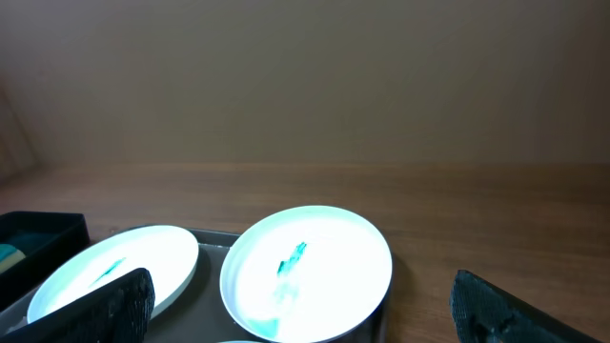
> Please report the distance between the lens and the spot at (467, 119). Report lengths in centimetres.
~54.8 centimetres.
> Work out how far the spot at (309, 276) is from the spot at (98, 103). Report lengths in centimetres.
~69.8 centimetres.
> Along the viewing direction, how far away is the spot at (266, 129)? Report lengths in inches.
~25.9 inches.
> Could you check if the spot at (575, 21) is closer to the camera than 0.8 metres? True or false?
True.
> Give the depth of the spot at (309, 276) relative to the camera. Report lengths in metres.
~0.342 metres.
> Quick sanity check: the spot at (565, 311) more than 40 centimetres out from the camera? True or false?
False.
